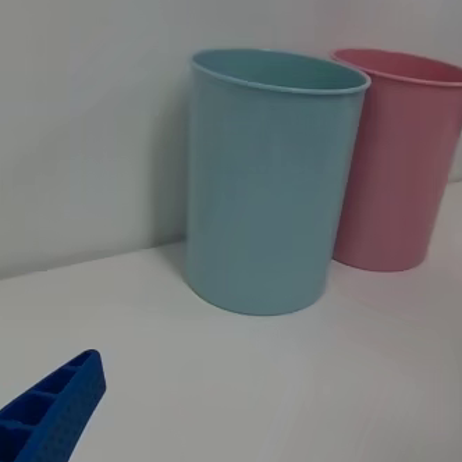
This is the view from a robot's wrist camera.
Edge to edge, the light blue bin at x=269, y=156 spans 139 millimetres.
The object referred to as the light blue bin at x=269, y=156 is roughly 264 millimetres long.
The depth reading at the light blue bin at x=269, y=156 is 444 millimetres.
